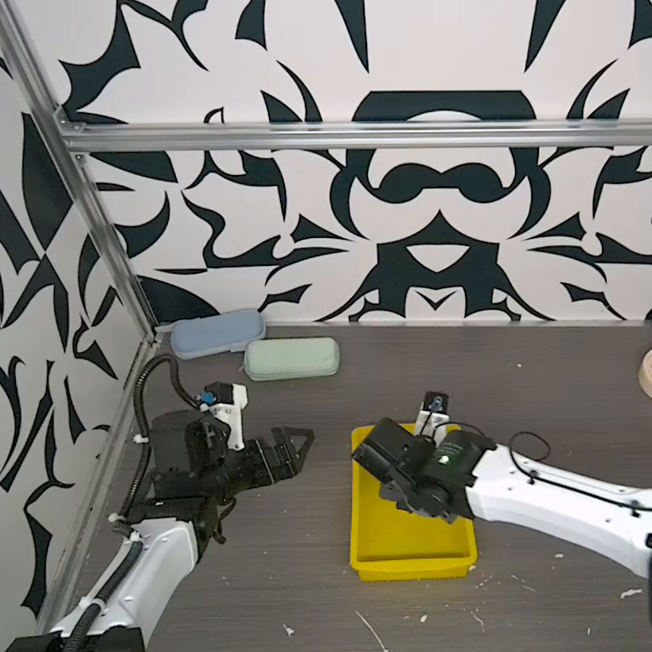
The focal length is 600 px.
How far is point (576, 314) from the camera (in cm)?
126.7
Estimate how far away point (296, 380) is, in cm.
115.1
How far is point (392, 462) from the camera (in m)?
0.657
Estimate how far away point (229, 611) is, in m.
0.879
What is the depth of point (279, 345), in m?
1.156
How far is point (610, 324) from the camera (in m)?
1.275
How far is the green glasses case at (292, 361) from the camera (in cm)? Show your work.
Endpoints: (244, 361), (339, 361)
Real size ≈ 18.2 cm
Size in the image = 339 − 244 = 95 px
Distance from the camera = focal length × real size / size in the image = 600 × 18.2 / 95 = 114.9 cm
